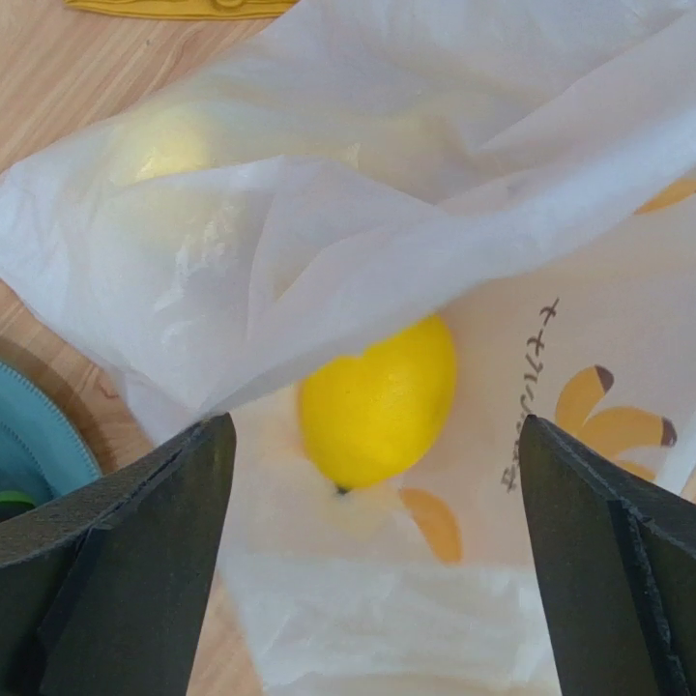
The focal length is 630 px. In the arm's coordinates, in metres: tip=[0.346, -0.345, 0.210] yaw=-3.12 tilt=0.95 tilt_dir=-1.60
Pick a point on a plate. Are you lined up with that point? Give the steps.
Plate: pixel (14, 413)
Going straight down, the gripper lands at: (354, 415)
Error right in the image ~ -0.170 m
Error up in the image ~ 0.001 m
Image right, in the arm's axes = (cos(yaw), sin(yaw)) = (cos(-3.12), sin(-3.12)) = (-1.000, -0.022)
Image up, in the arm's axes = (-sin(yaw), cos(yaw)) = (0.022, -1.000)
Move = error right * image right + error up * image up = -0.170 * (-1.000, -0.022) + 0.001 * (0.022, -1.000) = (0.170, 0.003) m
Goal = tip + move = (0.346, -0.345) + (0.170, 0.003) = (0.516, -0.342) m
Distance to move = sqrt(0.170**2 + 0.003**2) = 0.170 m
Lined up (within 0.02 m)? 0.170 >= 0.02, so no
